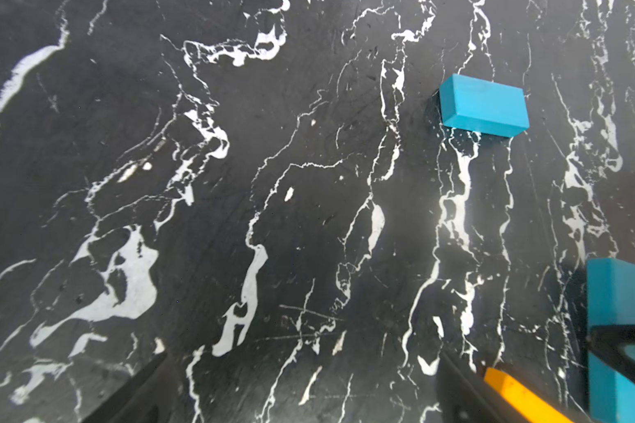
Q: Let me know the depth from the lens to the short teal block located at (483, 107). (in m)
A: 0.187
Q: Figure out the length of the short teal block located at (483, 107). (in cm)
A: 6.4
